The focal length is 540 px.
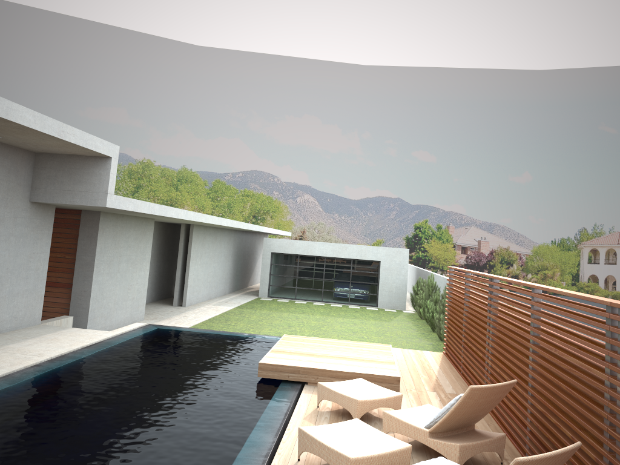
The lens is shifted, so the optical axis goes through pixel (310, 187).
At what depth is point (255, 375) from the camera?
789cm

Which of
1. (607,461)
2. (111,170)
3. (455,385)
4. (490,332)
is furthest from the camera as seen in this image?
(111,170)

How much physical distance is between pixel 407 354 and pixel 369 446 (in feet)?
19.4

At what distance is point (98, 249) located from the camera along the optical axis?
12.6 meters

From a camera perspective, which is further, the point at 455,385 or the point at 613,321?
the point at 455,385

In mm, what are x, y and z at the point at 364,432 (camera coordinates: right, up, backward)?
(505, -2282, -4983)

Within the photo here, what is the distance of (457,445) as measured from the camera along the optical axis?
190 inches

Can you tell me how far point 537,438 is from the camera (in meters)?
5.18

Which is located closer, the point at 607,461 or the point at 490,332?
the point at 607,461

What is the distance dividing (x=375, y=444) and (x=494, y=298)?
3.03 m

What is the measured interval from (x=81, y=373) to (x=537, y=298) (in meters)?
5.87

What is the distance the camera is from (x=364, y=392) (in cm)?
640

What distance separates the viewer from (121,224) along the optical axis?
45.0 ft

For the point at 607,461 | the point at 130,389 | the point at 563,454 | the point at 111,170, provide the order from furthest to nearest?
the point at 111,170, the point at 130,389, the point at 607,461, the point at 563,454

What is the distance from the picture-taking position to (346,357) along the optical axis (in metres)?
8.43

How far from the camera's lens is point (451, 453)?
4869 mm

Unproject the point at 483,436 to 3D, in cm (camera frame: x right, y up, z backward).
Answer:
(168, -241, -518)

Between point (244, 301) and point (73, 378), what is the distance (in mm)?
15668

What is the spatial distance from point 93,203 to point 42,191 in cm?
102

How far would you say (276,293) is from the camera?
2507 cm

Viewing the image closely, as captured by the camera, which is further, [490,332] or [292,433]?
[490,332]

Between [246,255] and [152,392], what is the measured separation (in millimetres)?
22259

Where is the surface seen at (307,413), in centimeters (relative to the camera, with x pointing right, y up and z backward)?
(-3, -265, -626)
